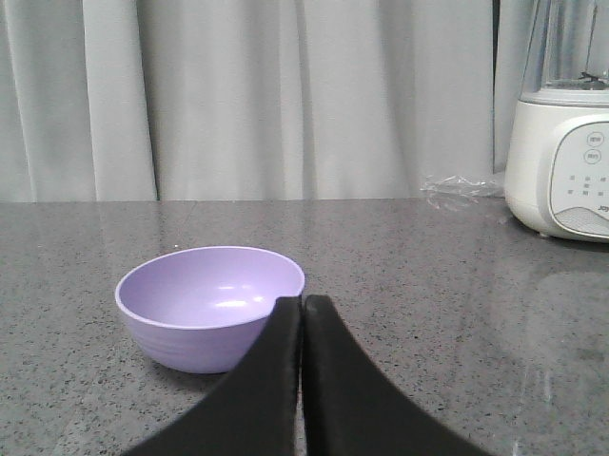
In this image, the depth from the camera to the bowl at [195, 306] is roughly 0.384 meters.
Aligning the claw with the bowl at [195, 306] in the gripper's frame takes 0.085 meters to the left and 0.137 meters down.
